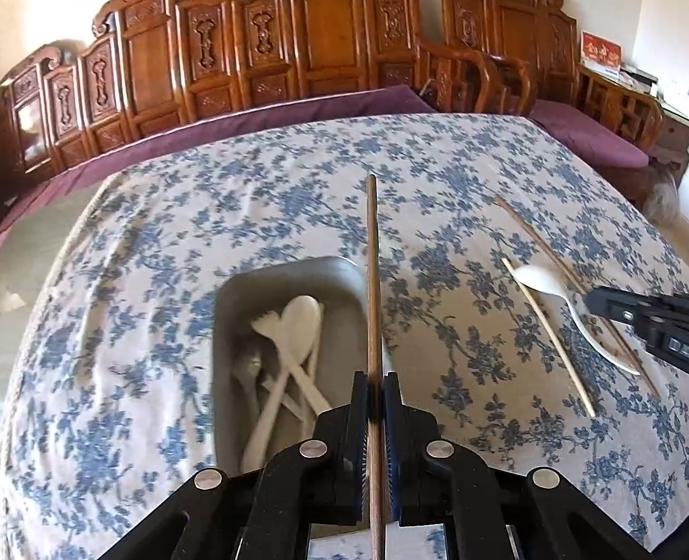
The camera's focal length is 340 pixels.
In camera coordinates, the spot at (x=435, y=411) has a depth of 24.0 cm.
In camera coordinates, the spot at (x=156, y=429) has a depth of 23.9 cm.
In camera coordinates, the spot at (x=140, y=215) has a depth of 46.5 cm.
